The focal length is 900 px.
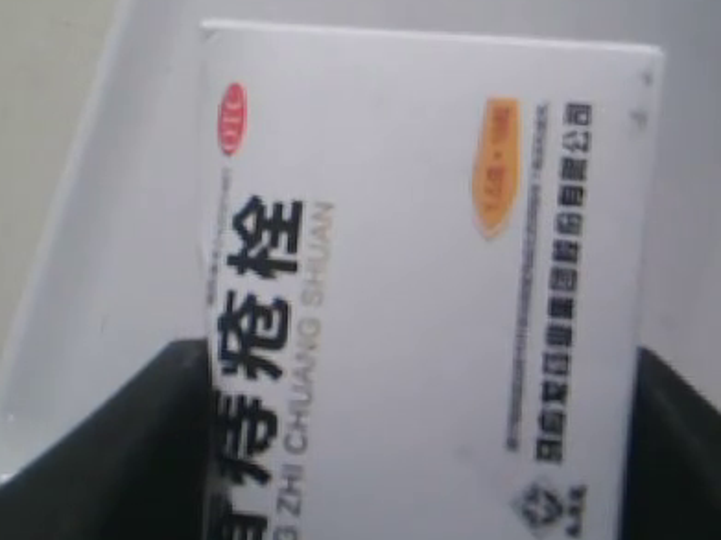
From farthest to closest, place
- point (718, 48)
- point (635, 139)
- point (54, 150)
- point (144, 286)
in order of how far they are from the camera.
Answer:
point (54, 150), point (144, 286), point (718, 48), point (635, 139)

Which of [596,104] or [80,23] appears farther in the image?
[80,23]

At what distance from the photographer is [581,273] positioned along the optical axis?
93 millimetres

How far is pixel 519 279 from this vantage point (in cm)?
9.4

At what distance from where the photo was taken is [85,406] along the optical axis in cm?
26.3

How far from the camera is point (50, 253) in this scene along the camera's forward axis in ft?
0.883

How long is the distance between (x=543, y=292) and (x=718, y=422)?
2.1 centimetres

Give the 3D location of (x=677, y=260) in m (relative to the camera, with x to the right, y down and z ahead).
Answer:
(0.065, -0.002, 0.184)

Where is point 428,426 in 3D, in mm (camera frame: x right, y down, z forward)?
(7, 16, 97)

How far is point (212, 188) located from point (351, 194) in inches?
0.61

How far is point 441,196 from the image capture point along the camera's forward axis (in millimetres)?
95

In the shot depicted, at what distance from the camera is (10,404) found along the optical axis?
0.886 feet

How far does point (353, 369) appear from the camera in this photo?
0.321 ft

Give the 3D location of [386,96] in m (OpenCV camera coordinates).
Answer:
(0.003, -0.018, 0.096)

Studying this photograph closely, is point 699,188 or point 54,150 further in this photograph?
point 54,150

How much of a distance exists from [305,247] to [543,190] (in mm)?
26

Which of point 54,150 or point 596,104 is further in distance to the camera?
point 54,150

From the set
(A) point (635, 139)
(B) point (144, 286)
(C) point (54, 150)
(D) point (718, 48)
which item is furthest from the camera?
(C) point (54, 150)

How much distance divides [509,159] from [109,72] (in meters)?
0.198

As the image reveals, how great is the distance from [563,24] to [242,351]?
132mm

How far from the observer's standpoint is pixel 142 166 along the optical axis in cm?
26.1

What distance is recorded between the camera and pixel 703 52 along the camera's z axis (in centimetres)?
18.3
